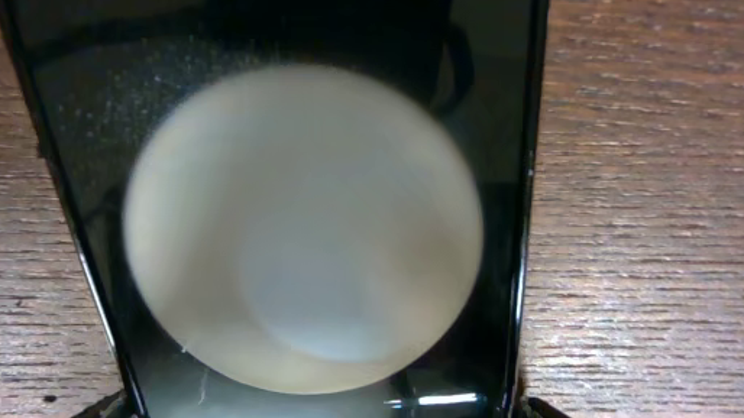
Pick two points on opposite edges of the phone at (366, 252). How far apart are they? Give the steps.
Real span: about 7.9 cm
Edges: (78, 252), (524, 252)
Apparent span = 524 - 78 = 446 px
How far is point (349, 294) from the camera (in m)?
0.084
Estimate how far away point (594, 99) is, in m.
0.076
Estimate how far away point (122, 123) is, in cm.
7.4
